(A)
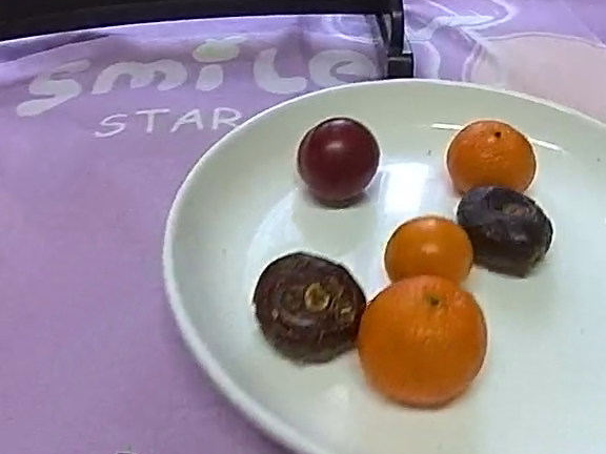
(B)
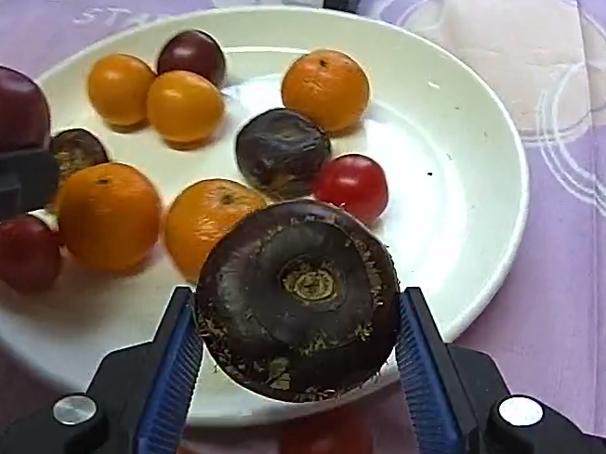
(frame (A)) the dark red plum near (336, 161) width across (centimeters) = 3.9
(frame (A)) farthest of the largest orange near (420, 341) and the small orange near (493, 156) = small orange
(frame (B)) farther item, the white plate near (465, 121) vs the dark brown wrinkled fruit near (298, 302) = white plate
